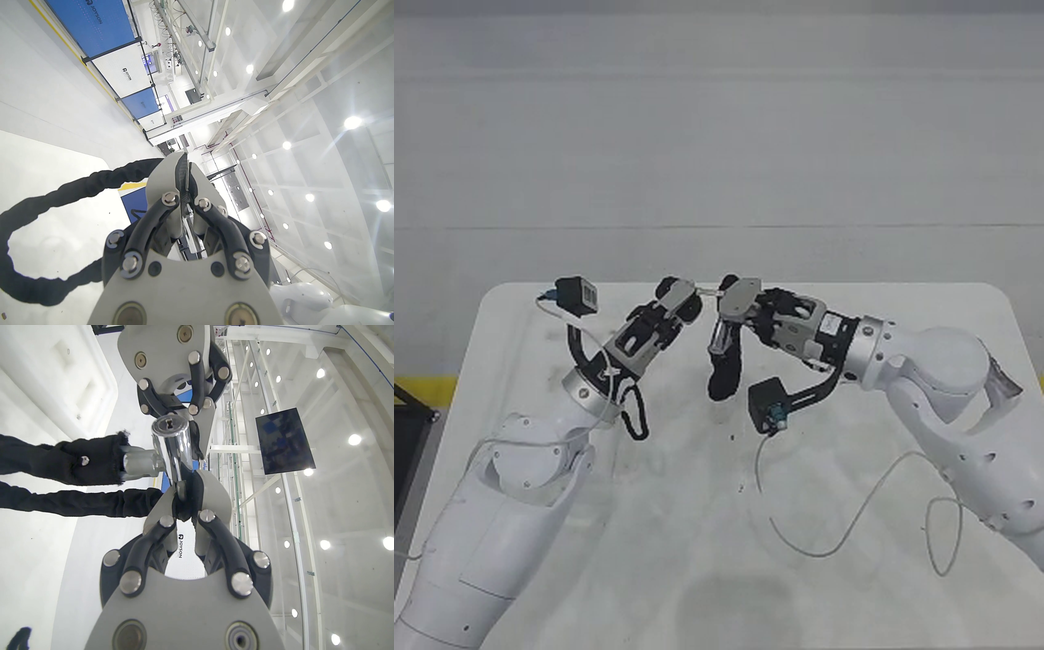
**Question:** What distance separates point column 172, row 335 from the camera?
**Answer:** 0.10 m

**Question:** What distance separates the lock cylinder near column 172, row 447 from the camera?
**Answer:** 0.08 m

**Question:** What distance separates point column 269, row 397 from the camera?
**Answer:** 4.16 m

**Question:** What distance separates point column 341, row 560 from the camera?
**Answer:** 2.95 m

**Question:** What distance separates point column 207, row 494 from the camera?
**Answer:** 0.10 m

